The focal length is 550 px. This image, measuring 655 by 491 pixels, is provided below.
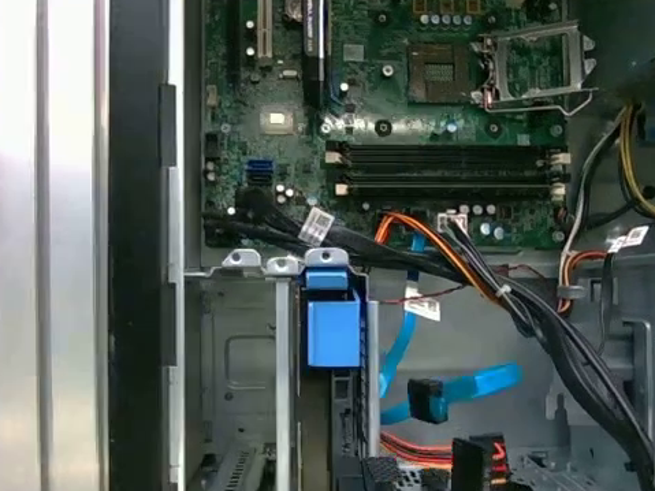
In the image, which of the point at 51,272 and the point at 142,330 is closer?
the point at 142,330

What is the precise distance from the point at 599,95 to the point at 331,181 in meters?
0.183

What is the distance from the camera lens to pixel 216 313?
371mm

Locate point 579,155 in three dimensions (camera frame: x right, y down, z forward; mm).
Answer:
(172, -61, 372)

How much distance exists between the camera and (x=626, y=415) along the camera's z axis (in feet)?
0.841

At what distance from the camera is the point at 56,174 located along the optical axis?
380 millimetres

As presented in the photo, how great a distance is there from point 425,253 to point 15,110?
300mm

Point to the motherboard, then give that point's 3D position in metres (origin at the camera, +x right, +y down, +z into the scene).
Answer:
[442,103], at (0.078, -0.096, 0.372)

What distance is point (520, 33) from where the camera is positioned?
14.80 inches

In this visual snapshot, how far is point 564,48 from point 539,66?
0.064 feet

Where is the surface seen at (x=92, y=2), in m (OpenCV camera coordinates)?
(-0.166, -0.172, 0.390)

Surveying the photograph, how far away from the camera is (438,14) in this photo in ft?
1.237

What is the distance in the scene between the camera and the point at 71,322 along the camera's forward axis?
0.372 m

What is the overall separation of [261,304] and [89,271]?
12.2cm

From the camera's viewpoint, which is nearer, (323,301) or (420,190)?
(323,301)

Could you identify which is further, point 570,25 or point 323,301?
point 570,25

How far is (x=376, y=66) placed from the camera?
1.224ft

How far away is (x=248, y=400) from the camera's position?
0.367m
